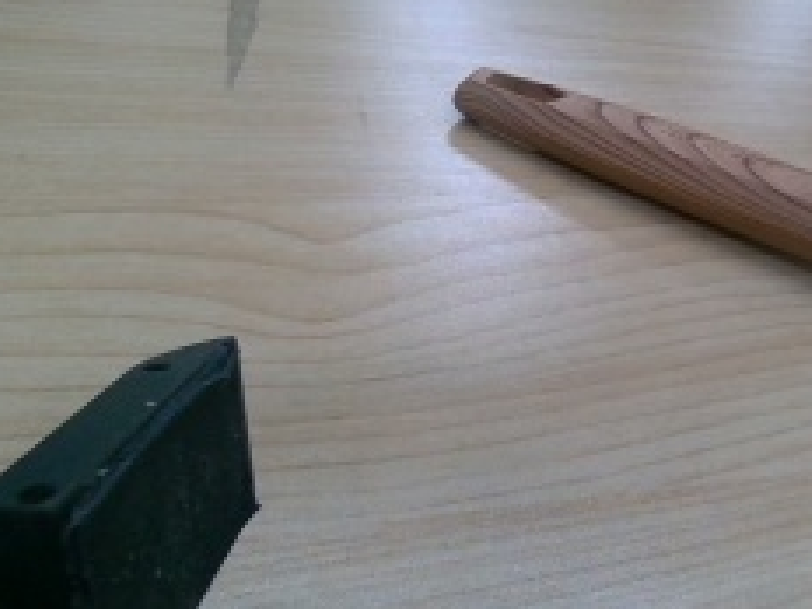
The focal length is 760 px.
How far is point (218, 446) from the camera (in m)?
0.087
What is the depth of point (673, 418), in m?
0.153
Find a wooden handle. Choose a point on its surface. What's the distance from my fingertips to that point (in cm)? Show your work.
Where the fingertips would meet: pixel (565, 414), depth ≈ 11.4 cm
Wooden handle: pixel (771, 201), depth ≈ 18.1 cm
Forward = object depth − fingertip depth = 18.1 − 11.4 = 6.7 cm
Right of the fingertips ≈ 5.5 cm
Down from the fingertips ≈ -4.6 cm
Straight-line distance = √(forward² + right² + down²) = √(6.7² + 5.5² + (-4.6)²) = 9.8 cm
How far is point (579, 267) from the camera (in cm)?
17.9
